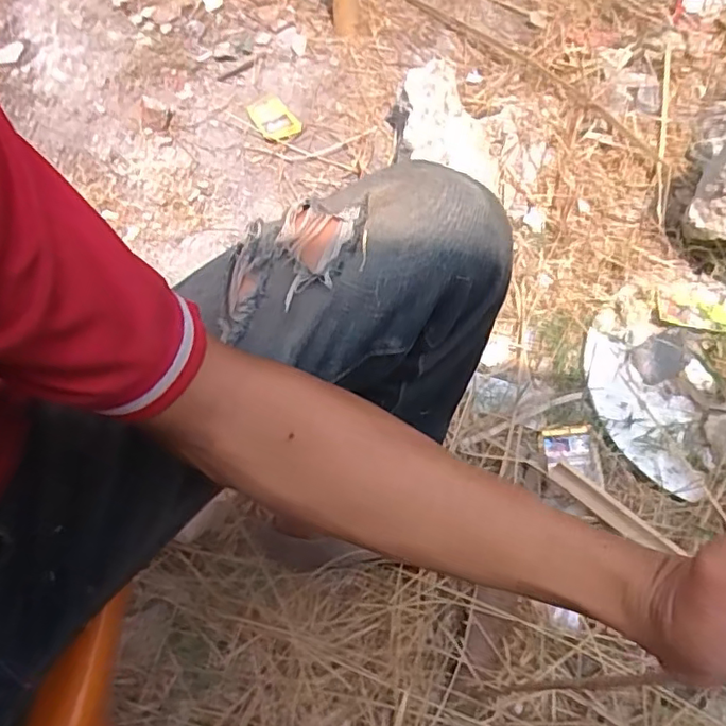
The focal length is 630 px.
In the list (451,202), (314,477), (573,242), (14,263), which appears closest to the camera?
(14,263)

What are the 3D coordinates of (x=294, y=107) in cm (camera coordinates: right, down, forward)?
(-12.3, -45.8, 113.3)

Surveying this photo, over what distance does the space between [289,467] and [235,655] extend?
1.520ft

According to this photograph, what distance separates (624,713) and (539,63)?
1.060 metres

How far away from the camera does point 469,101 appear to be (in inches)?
45.14

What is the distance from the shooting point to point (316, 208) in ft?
1.396

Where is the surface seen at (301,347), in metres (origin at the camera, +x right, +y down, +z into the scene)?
(-0.041, -0.010, 0.423)

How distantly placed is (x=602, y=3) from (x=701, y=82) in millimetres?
268

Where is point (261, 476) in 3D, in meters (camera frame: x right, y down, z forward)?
(-0.058, 0.065, 0.362)

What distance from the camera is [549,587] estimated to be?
0.310 metres

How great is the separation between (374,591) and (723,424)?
50.9 centimetres

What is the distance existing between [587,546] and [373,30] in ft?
3.759

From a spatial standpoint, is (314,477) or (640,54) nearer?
(314,477)

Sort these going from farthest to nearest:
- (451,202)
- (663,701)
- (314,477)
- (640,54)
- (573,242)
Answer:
(640,54)
(573,242)
(663,701)
(451,202)
(314,477)

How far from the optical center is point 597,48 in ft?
3.812

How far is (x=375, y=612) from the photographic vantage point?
0.732 metres

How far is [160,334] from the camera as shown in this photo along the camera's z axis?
32.4cm

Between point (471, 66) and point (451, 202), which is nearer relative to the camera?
point (451, 202)

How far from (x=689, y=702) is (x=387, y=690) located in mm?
336

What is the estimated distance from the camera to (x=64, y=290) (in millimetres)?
286

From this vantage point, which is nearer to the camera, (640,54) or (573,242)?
(573,242)

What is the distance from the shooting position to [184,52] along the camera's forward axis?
1167 mm

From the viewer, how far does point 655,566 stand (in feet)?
0.964
